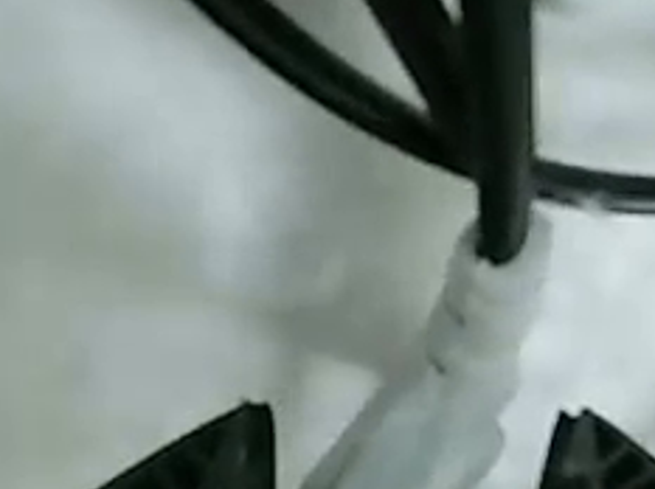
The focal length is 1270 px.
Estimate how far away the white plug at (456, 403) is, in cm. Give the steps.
Actual size ≈ 1.2 cm
Edges: (401, 368), (503, 433)
Apparent size = √((503 − 401)² + (433 − 368)²) = 121 px
Depth = focal length × actual size / apparent size = 1270 × 1.2 / 121 = 12.6 cm
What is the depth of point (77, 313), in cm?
13.4
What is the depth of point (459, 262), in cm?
11.3
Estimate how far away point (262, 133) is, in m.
0.120
